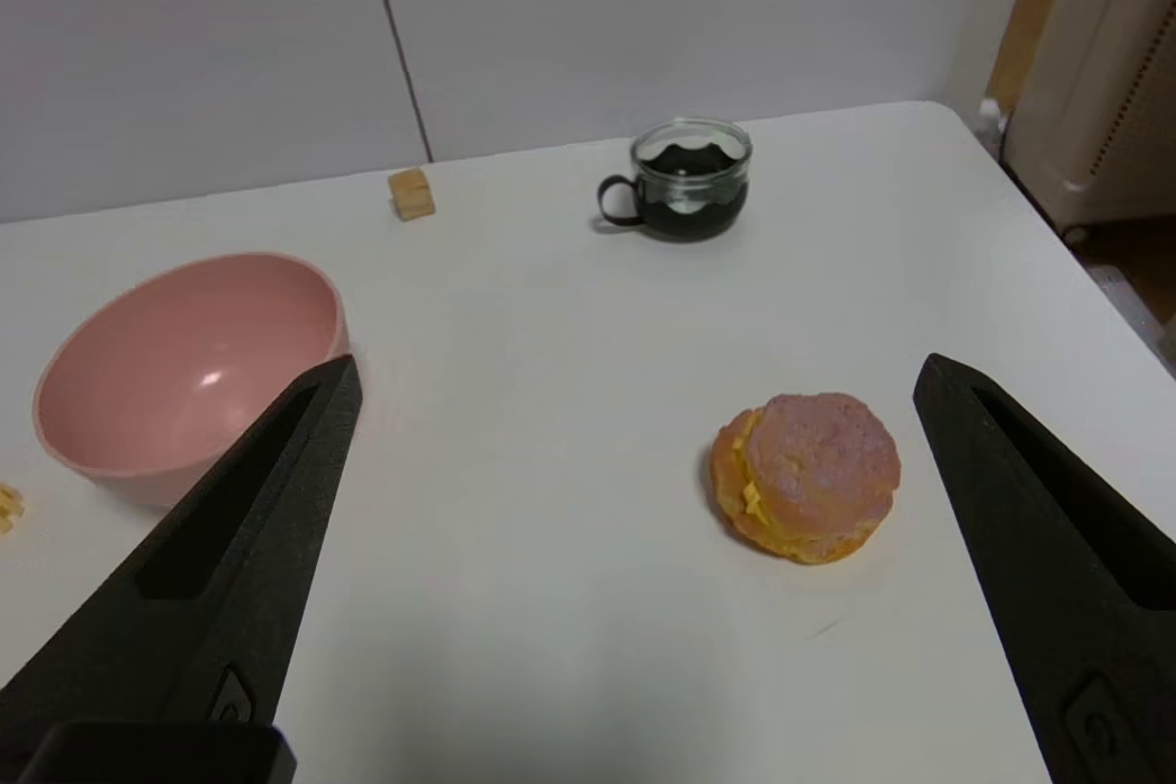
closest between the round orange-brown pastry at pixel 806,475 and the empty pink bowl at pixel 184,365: round orange-brown pastry
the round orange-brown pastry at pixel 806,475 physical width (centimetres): 7.8
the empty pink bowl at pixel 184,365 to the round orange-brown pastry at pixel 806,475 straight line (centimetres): 34.3
